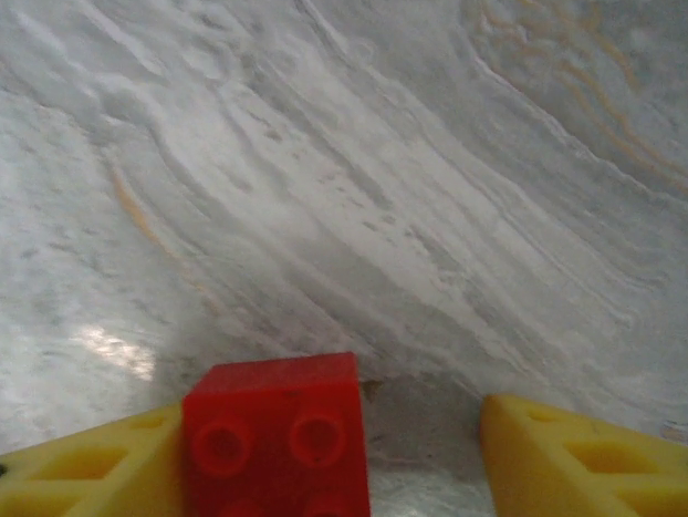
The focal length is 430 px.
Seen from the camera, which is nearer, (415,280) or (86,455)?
(86,455)

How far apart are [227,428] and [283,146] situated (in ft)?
0.185

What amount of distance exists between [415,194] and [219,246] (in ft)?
0.142

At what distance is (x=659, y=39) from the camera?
0.296 ft

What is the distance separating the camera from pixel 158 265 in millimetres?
93

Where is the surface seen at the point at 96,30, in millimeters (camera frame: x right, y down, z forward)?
(-53, -48, 90)

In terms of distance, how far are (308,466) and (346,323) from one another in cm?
3.0

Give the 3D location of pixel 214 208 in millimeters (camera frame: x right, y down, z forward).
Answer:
(-28, -11, 92)

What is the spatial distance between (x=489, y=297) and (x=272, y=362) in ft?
0.159

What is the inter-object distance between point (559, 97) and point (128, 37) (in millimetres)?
92

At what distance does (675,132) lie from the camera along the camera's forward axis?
0.300ft

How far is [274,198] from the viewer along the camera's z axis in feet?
0.303

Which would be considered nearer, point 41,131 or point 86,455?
point 86,455

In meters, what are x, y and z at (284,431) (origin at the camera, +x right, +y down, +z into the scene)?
(-0.010, 0.030, 0.075)

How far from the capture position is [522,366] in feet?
0.309

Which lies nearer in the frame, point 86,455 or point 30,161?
point 86,455

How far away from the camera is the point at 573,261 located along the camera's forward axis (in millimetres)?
93

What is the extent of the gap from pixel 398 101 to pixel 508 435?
70 millimetres

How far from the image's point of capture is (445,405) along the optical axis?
95 millimetres

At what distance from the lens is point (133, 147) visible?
0.092 metres

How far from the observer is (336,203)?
0.092 metres
